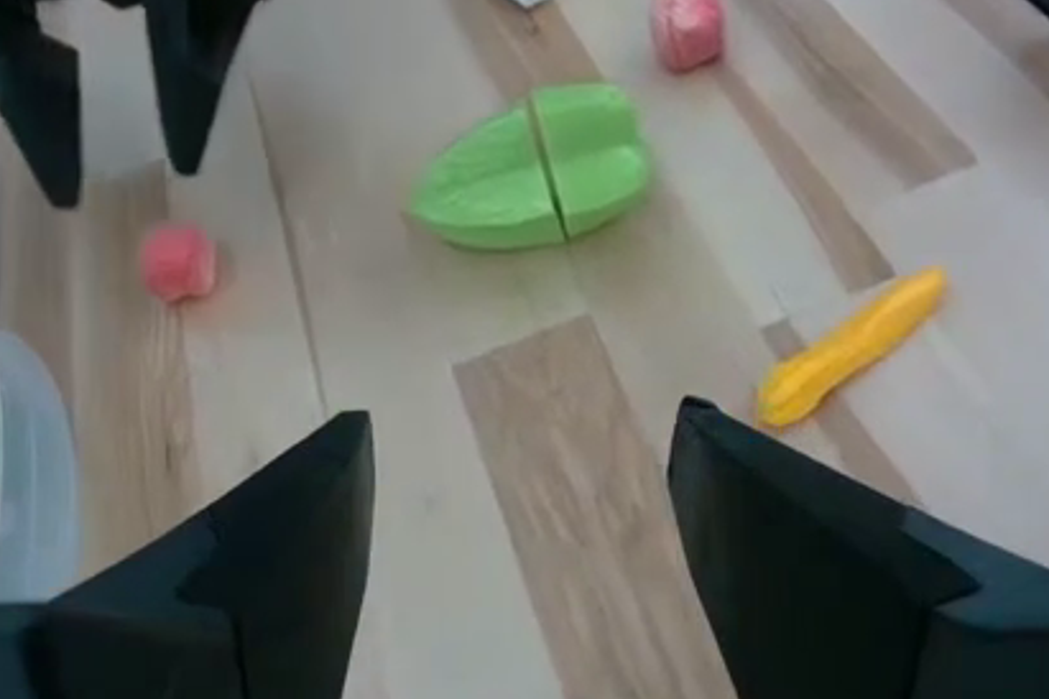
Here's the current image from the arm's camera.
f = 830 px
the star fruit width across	4.4 cm
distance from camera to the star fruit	25.1 cm
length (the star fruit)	7.2 cm
